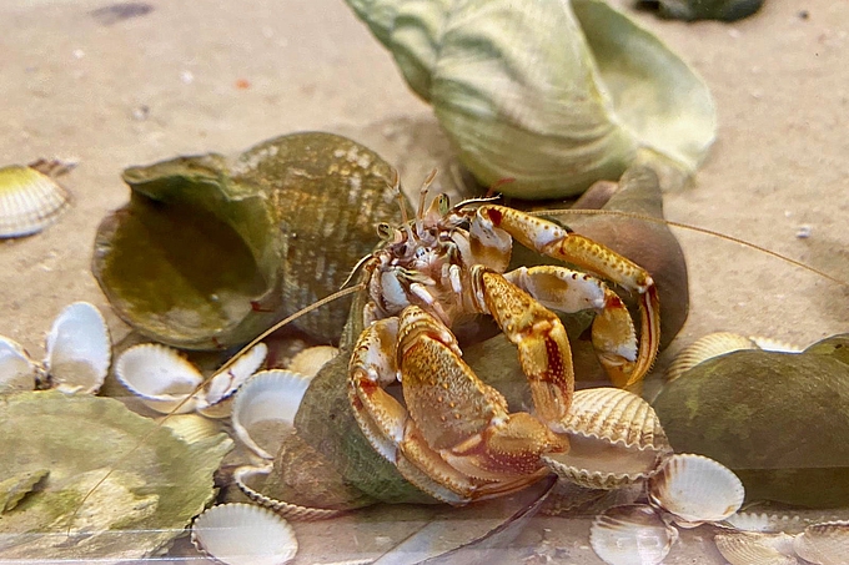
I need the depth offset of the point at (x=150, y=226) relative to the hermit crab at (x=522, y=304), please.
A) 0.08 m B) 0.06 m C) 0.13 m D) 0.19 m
A
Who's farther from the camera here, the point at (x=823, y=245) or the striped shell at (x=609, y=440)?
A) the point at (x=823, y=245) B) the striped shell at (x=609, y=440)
A
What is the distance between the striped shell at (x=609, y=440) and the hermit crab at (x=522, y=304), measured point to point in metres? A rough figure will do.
0.04 m
